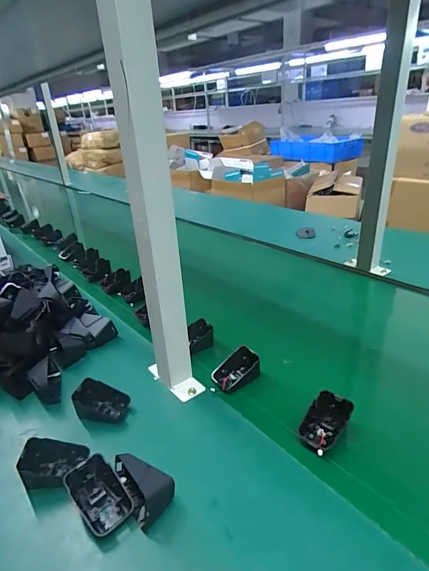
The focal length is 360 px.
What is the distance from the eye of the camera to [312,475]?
15.76 inches

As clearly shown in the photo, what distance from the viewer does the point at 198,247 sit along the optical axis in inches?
45.01

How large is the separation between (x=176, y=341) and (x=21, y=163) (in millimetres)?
2027

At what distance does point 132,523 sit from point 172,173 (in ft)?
7.622

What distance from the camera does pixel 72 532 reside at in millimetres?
358

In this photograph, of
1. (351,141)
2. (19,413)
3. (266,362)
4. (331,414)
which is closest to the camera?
(331,414)

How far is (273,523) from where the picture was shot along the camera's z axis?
1.165 ft

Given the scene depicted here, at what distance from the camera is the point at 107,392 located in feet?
1.663

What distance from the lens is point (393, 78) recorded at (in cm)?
66.8

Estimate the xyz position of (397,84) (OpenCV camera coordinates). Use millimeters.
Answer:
(339, -372, 666)

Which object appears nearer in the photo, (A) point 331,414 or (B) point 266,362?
(A) point 331,414

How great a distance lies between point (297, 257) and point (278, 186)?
1203 millimetres

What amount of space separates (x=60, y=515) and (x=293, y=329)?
451 millimetres

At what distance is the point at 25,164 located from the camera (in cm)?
204.1

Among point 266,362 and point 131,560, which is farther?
point 266,362

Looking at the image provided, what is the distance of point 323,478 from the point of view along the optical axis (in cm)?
40.0

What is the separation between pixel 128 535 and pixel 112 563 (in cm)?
2.5

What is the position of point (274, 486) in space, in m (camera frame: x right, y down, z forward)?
(0.065, 0.218, 0.389)

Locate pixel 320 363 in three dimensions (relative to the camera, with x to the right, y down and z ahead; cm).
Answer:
(17.1, 12.6, 58.1)

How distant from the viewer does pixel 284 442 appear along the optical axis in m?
0.440

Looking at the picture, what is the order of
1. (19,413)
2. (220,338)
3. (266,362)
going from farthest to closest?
(220,338) > (266,362) > (19,413)

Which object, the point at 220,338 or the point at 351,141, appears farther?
the point at 351,141

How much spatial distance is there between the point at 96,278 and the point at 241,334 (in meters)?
0.420
